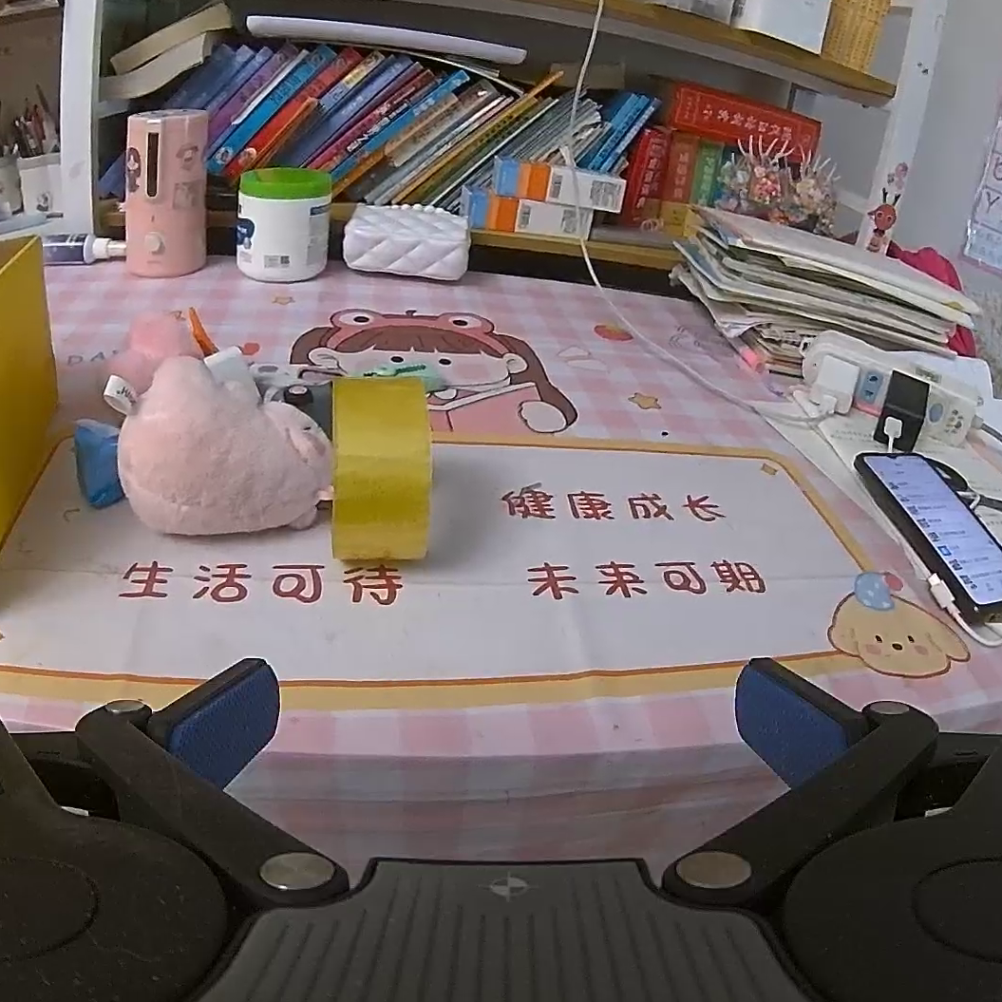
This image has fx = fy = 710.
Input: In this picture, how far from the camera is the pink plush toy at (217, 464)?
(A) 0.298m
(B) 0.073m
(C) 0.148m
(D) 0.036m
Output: (A)
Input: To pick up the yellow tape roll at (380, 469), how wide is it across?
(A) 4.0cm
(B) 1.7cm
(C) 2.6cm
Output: (A)
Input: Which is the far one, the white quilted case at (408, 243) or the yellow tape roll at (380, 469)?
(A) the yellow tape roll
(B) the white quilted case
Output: (B)
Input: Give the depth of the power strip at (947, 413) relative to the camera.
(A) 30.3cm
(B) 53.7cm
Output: (B)
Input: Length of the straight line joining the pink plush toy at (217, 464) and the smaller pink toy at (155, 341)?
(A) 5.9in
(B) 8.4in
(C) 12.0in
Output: (A)
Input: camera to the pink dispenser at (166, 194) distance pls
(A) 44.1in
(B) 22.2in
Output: (B)
